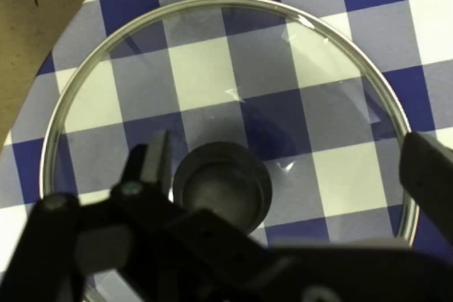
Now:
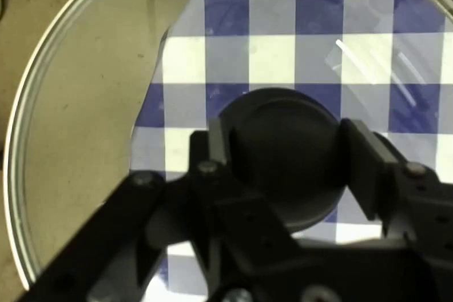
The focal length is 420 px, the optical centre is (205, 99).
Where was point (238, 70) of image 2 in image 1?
hidden
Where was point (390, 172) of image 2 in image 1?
on the gripper
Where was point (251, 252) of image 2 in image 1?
on the gripper
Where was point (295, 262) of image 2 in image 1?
on the gripper
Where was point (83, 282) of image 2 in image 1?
on the gripper
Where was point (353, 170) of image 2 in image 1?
on the gripper
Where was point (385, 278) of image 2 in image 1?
on the gripper
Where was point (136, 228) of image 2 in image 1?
on the gripper
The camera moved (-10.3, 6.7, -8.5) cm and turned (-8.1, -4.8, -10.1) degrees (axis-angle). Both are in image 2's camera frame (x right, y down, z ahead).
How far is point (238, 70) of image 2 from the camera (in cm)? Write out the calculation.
Same point in image 1: hidden, so can't triangulate
Depth by eye: about 39.1 cm
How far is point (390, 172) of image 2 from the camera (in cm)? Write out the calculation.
Same point in image 1: it moves with the camera, so can't triangulate
Depth by eye: about 12.8 cm
